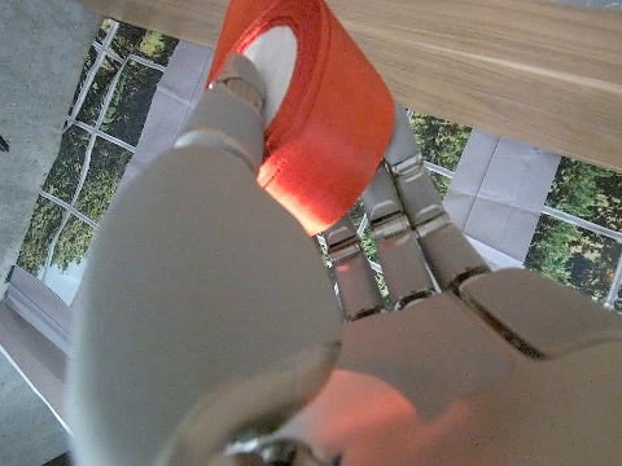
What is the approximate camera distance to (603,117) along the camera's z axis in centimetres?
35.3

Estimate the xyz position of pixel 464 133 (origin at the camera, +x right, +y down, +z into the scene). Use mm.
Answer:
(282, -166, 515)

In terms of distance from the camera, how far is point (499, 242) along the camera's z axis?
0.471m

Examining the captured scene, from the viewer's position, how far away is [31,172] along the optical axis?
0.867m

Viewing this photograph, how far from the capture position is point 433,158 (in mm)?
524

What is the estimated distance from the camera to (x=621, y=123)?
1.144 ft

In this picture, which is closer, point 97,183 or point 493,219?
point 493,219

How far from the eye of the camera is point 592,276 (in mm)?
426

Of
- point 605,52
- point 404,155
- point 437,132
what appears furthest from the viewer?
point 437,132

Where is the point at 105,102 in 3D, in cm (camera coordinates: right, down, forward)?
(-52.7, -30.8, 78.6)

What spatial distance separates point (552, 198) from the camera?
463 millimetres

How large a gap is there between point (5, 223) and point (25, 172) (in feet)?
0.463

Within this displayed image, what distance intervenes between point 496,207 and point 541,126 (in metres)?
0.127

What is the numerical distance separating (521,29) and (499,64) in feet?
0.182

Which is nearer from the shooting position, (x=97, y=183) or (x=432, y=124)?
(x=432, y=124)

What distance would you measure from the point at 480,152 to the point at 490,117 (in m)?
0.063

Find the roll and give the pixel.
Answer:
[314, 110]

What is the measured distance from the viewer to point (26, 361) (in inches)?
30.35
